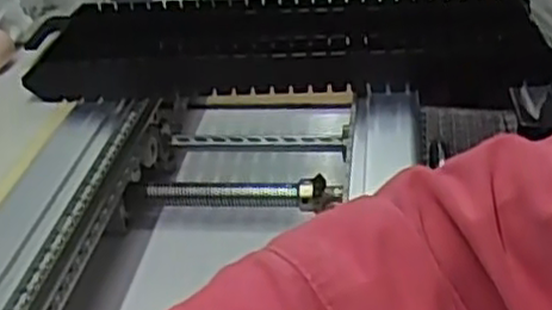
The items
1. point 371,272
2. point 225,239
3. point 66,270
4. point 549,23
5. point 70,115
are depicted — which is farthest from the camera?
point 549,23

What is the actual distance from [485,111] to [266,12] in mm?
568

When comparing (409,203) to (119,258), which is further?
(119,258)

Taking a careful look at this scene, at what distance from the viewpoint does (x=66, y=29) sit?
71.0 centimetres

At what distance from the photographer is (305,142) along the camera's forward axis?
2.388ft

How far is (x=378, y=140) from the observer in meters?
0.618

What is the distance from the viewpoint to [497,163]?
0.286m

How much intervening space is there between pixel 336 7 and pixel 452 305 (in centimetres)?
47.1

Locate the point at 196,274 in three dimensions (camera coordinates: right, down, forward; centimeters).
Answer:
(-6.9, 10.4, 69.3)

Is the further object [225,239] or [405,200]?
[225,239]

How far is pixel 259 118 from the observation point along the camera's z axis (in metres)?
0.865

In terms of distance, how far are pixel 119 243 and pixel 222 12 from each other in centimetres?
21.7

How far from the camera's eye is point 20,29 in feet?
2.414

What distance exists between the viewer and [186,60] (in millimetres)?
603

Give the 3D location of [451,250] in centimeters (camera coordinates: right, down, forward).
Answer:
(6.0, 3.3, 27.0)

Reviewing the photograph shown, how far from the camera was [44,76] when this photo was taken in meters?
0.631

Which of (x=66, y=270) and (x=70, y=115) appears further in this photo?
(x=70, y=115)

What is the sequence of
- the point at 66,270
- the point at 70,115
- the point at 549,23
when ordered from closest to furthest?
the point at 66,270
the point at 70,115
the point at 549,23

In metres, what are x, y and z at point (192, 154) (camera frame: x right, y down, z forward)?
(-0.077, 0.000, 0.738)

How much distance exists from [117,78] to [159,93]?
3.8cm

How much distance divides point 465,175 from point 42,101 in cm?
43.1

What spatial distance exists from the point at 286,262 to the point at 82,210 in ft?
0.951

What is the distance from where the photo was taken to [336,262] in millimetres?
268
